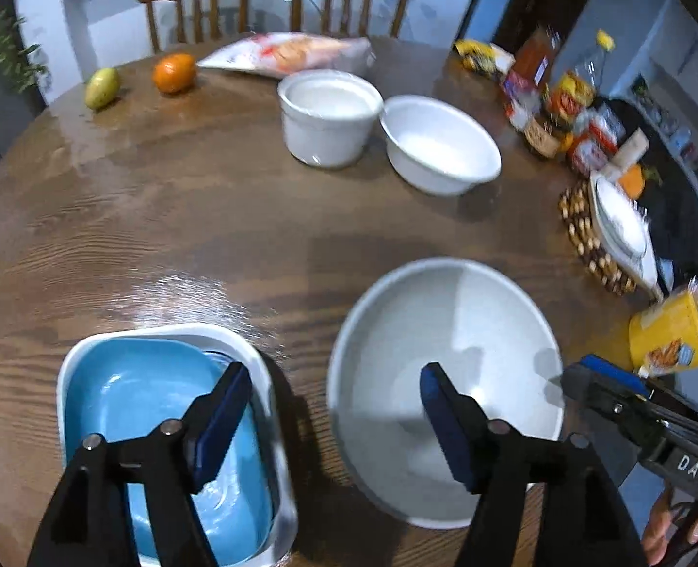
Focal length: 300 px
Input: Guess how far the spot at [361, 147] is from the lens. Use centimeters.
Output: ~24.8 centimeters
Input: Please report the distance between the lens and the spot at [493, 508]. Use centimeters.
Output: ~4.5 centimeters
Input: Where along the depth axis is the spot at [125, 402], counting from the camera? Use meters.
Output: ~0.135 meters
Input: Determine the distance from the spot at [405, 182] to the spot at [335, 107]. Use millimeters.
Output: ~97 millimeters
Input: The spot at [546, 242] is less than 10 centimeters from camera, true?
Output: no
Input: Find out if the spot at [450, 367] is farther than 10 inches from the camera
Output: no
